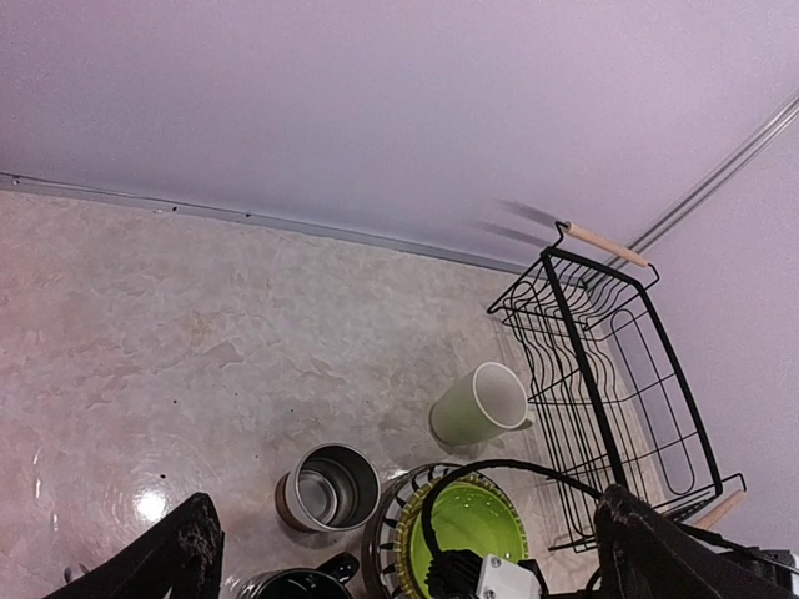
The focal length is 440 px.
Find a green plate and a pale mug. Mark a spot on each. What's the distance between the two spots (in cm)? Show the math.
Green plate: at (476, 518), depth ~ 44.2 cm
Pale mug: at (462, 411), depth ~ 47.8 cm
Offset across the image ~ 11.8 cm
Depth offset = 47.8 - 44.2 = 3.6 cm
Straight-line distance = sqrt(offset across the image**2 + depth offset**2) = sqrt(11.8**2 + 3.6**2) = 12.3 cm
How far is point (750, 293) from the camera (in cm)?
67.8
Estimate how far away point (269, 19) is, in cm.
36.1
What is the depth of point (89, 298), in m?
0.386
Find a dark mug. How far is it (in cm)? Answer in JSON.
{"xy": [303, 583], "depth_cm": 28.4}
